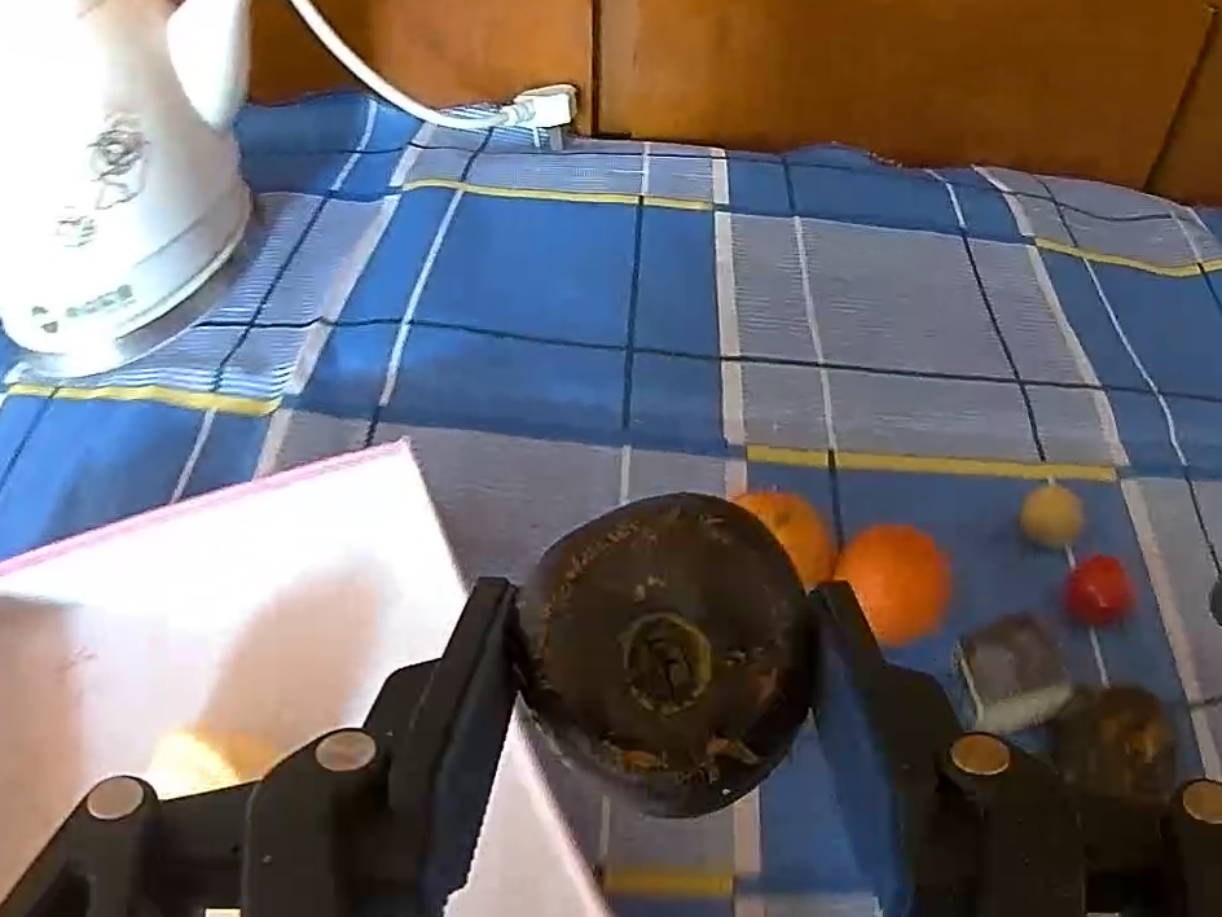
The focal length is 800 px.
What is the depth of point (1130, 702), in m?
0.210
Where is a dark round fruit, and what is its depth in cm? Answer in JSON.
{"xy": [662, 665], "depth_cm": 10.0}
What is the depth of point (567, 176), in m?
0.413
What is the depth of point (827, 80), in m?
0.443
